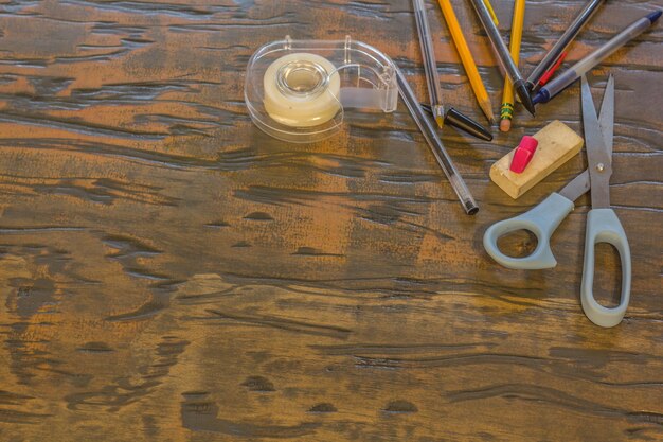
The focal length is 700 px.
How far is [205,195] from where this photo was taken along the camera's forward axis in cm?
64

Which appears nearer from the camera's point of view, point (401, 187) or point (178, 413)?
point (178, 413)

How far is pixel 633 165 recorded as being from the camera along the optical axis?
2.14 ft

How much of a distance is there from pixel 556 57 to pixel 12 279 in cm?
56

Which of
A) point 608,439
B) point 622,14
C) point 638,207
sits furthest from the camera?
point 622,14

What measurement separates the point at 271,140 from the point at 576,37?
34 cm

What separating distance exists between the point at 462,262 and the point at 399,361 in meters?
0.11

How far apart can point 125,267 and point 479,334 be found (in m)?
0.30

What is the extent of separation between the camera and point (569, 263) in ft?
1.98

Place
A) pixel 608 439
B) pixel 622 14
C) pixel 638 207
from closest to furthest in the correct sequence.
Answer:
pixel 608 439 → pixel 638 207 → pixel 622 14

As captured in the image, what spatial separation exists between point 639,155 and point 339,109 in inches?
11.2

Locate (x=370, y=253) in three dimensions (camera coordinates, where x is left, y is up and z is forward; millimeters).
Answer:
(-34, -28, 609)

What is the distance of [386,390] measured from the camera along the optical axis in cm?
55

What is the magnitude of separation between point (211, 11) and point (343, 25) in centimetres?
14

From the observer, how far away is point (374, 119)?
0.69 m

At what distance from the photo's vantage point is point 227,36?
0.74m

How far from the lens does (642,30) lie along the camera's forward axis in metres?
0.74

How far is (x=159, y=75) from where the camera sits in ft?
2.34

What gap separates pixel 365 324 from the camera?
22.7 inches

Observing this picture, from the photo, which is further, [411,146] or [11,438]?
[411,146]

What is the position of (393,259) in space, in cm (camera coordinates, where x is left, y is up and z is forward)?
(-5, -3, 61)

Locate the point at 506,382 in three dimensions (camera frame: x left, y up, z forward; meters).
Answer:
(-0.14, -0.13, 0.55)

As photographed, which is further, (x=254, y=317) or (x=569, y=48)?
(x=569, y=48)
